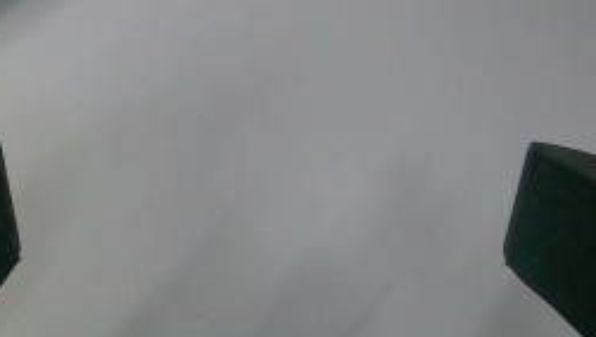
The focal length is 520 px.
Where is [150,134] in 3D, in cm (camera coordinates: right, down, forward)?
(-4.5, -1.1, 15.5)

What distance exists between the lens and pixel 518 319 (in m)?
0.131

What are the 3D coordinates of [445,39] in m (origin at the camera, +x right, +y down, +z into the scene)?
(0.046, -0.042, 0.174)

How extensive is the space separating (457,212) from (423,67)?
0.162 feet

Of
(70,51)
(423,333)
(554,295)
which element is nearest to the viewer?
(554,295)

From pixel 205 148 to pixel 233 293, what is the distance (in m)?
0.045

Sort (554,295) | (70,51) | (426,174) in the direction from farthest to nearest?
(70,51), (426,174), (554,295)

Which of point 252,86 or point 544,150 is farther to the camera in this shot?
point 252,86

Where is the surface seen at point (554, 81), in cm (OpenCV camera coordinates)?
(7.6, -2.6, 16.6)

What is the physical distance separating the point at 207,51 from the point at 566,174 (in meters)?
0.120

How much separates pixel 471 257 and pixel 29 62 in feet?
0.497

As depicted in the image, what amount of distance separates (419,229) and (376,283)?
1.9cm

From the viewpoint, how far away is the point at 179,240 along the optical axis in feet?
0.453

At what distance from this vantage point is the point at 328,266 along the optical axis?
0.136 m

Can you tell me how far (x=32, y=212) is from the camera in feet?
0.462

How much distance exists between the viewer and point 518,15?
179mm

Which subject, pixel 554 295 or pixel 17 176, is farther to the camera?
pixel 17 176

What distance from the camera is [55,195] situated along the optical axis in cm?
14.4

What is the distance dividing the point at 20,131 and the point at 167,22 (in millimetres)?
62

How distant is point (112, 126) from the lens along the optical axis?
0.156m

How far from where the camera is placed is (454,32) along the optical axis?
0.175m

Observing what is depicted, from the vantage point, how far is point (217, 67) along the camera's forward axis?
0.549 ft

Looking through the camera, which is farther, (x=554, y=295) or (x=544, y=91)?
(x=544, y=91)
